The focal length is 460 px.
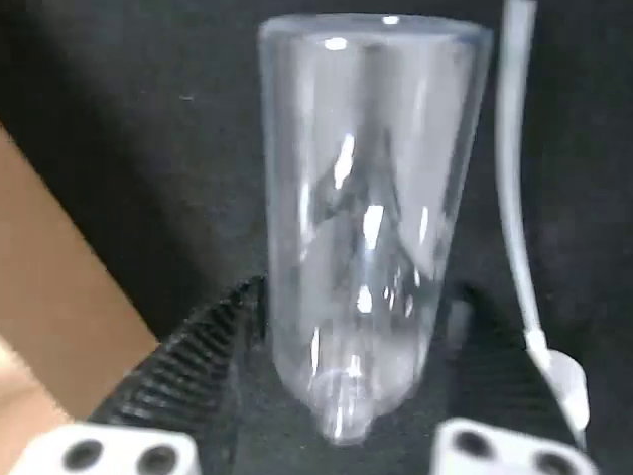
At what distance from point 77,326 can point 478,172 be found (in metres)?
0.122

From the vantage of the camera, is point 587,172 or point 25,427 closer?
point 587,172

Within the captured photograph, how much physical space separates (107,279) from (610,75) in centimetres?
16.0

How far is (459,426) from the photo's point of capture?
0.077 metres

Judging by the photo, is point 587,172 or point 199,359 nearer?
point 199,359

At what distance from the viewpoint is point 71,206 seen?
5.76 inches

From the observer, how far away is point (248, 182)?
0.139 metres

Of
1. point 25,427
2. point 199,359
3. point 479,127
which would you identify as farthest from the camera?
point 25,427

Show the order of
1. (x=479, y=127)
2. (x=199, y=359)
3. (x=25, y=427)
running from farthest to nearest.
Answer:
(x=25, y=427) → (x=479, y=127) → (x=199, y=359)

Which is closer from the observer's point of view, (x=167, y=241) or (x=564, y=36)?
(x=564, y=36)

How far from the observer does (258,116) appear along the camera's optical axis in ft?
0.429

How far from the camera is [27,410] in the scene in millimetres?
181

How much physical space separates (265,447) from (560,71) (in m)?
0.165

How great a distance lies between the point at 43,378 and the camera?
0.360 ft

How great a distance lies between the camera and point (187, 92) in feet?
0.424

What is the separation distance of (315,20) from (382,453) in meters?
0.155

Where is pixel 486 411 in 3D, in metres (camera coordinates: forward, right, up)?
(0.084, 0.031, -0.032)

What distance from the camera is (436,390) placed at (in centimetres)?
16.4

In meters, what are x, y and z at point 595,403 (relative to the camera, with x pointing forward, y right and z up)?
(0.163, 0.098, -0.058)

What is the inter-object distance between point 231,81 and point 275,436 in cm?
13.3

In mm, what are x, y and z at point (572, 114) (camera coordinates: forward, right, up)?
(125, 69, 33)

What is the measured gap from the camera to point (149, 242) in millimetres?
149

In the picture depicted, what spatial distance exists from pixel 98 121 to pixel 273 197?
0.057 meters
